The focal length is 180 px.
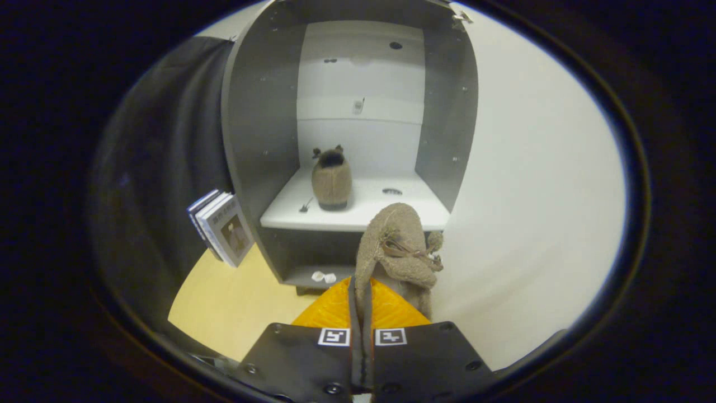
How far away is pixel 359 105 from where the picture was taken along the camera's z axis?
1.278ft

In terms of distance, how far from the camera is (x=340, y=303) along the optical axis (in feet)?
0.333

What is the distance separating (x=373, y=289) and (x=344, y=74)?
1.630 feet

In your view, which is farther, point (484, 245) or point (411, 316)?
point (484, 245)

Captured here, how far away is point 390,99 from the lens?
38.0 cm

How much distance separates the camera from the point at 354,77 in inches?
13.33

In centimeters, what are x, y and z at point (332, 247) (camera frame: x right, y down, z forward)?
(-8.4, 12.2, 48.7)

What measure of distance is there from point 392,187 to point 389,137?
0.166 meters

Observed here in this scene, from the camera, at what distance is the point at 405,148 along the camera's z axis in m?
0.462

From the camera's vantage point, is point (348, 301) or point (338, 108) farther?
point (338, 108)

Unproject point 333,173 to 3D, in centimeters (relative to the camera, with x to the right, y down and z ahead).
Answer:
(-4.4, -6.0, 26.8)

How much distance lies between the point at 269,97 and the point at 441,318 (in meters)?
0.591

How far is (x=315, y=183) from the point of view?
0.283 metres

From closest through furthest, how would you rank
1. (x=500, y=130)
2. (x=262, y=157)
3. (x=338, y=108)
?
(x=500, y=130)
(x=262, y=157)
(x=338, y=108)

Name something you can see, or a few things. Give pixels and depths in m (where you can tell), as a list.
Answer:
- white shelf (363, 215): 0.298 m
- yellow floor (235, 302): 0.382 m
- shoe cabinet (252, 140): 0.232 m
- cabinet door (531, 178)

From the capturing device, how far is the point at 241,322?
0.328 metres

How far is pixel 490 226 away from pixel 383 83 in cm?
42.8

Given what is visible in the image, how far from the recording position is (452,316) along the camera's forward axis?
251mm
